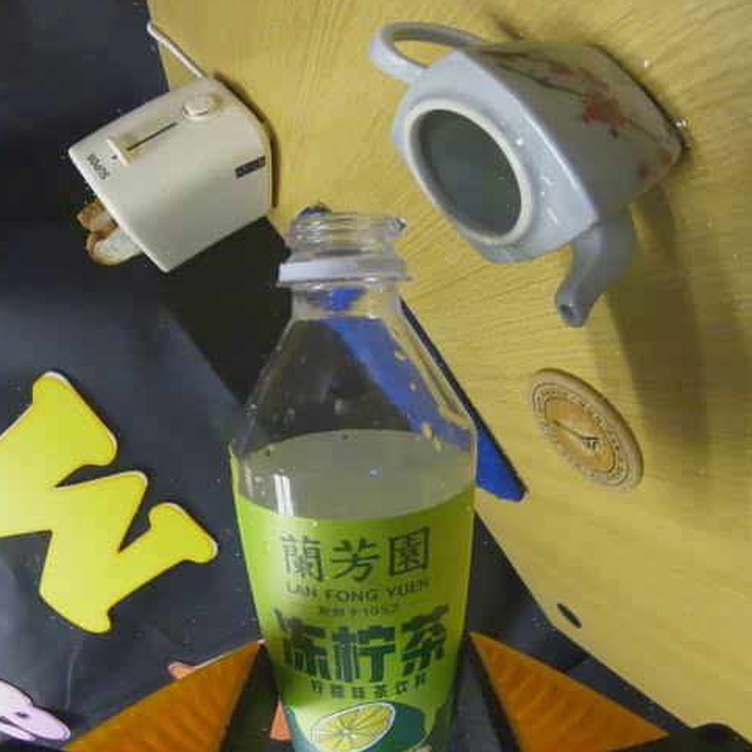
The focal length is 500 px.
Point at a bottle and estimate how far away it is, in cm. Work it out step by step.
Location: (353, 442)
Edges: (236, 503), (471, 503)
Apparent size = 471 - 236 = 235 px
Physical size ≈ 4.8 cm
Distance from the camera = focal length · physical size / apparent size = 500 · 4.8 / 235 = 10.2 cm
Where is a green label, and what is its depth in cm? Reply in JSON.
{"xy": [361, 579], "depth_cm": 9.4}
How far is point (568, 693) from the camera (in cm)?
9.5
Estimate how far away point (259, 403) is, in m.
0.103
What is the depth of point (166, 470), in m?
0.580
